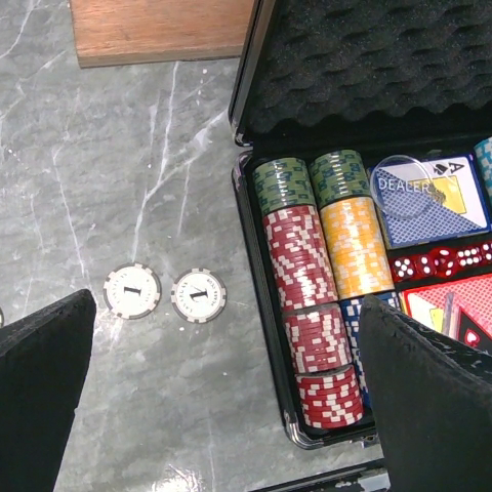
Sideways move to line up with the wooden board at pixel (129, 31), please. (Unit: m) 0.088 m to the left
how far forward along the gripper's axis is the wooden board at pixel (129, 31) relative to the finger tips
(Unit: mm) 272 mm
